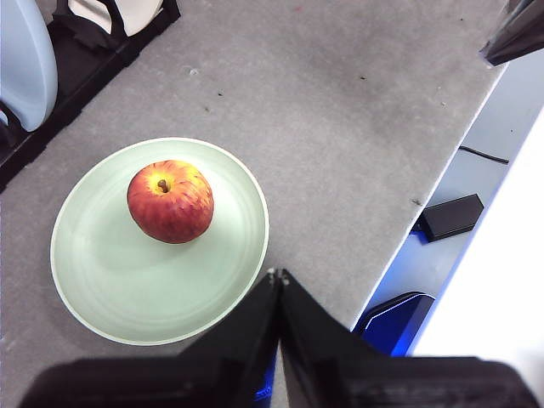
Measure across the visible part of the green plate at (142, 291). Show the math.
Real span: about 20.0 cm
Edge pixels: (79, 321), (239, 161)
Apparent span = sqrt((239 - 79)^2 + (321 - 161)^2) = 226 px
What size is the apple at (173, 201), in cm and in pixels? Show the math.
Real span: about 6.7 cm
Edge pixels: (130, 210), (211, 194)
Apparent span = sqrt((211 - 130)^2 + (210 - 194)^2) = 83 px
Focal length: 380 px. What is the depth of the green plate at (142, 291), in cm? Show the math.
Depth = focal length * real span / apparent span = 380 * 20.0 / 226 = 33.6 cm
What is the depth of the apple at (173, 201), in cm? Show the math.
Depth = focal length * real span / apparent span = 380 * 6.7 / 83 = 30.7 cm
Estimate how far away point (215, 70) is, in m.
0.46
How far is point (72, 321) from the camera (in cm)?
35.4
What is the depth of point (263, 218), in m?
0.36
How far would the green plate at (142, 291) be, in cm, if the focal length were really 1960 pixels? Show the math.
Depth = focal length * real span / apparent span = 1960 * 20.0 / 226 = 173.5 cm
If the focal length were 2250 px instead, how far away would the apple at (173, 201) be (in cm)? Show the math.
Depth = focal length * real span / apparent span = 2250 * 6.7 / 83 = 181.6 cm
